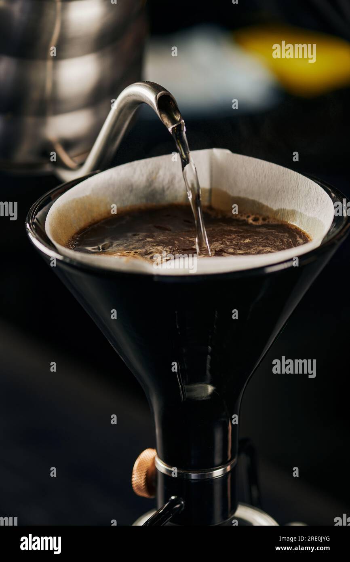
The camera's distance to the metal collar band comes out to 42.0 cm.
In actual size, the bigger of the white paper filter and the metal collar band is the white paper filter.
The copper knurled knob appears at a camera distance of 43.6 cm.
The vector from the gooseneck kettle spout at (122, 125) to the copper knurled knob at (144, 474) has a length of 15.6 cm.
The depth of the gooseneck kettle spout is 45.3 cm.
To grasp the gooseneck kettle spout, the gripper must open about 1.1 cm.
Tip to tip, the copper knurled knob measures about 2.1 cm.
